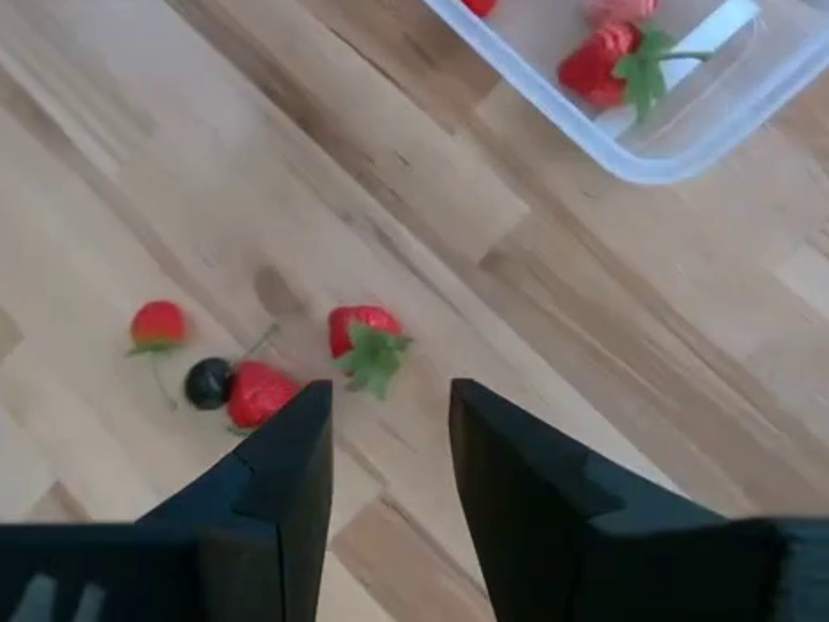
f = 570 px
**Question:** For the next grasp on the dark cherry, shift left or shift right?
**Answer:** left

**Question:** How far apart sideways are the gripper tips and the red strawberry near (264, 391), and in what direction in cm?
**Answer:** 4.5 cm to the left

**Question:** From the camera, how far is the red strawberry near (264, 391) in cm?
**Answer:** 25.5 cm

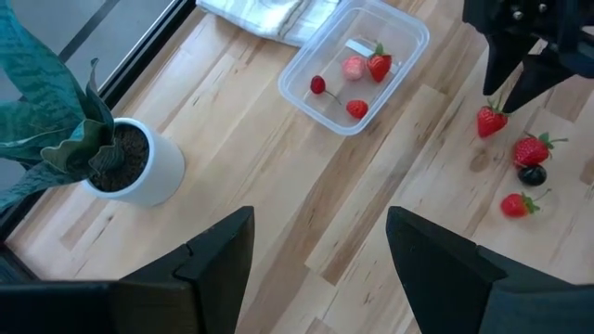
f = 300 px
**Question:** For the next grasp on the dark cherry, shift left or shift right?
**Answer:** right

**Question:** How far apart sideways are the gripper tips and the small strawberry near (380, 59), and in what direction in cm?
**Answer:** 9.2 cm to the right

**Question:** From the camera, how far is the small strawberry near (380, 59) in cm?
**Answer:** 38.0 cm

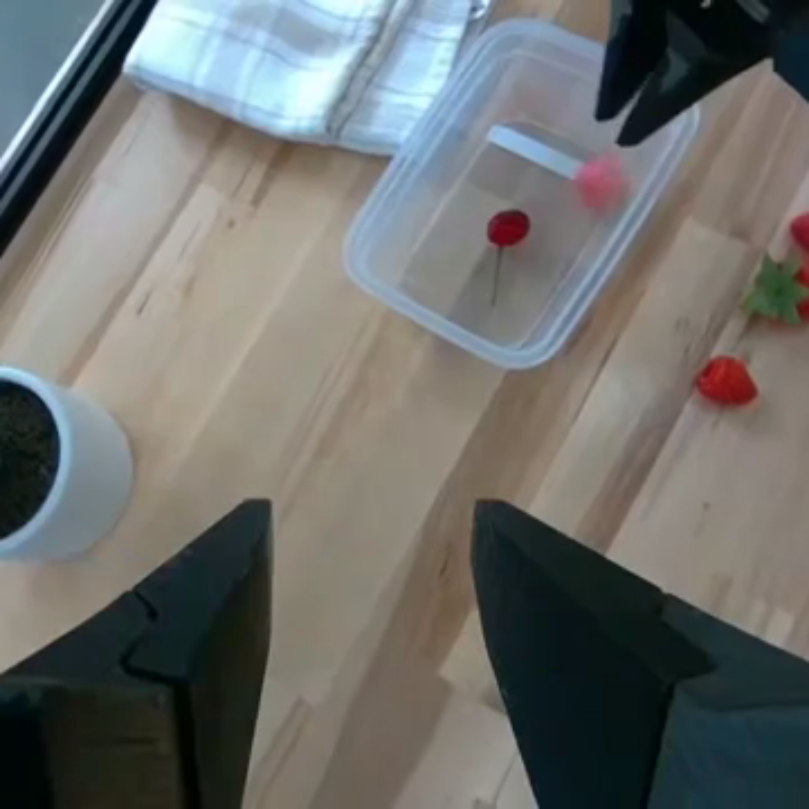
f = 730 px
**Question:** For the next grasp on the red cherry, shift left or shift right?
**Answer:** right

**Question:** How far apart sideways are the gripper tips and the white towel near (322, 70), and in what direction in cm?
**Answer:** 1.0 cm to the left

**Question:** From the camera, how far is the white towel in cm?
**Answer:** 43.0 cm

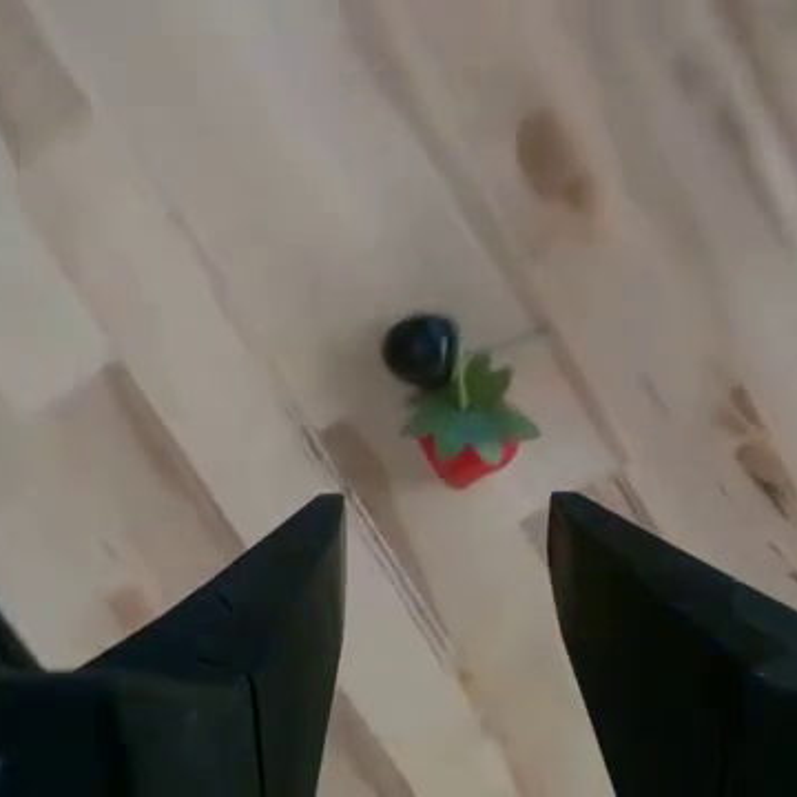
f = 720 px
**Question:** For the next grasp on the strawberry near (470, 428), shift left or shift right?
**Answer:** right

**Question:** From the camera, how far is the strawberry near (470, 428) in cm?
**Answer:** 22.6 cm

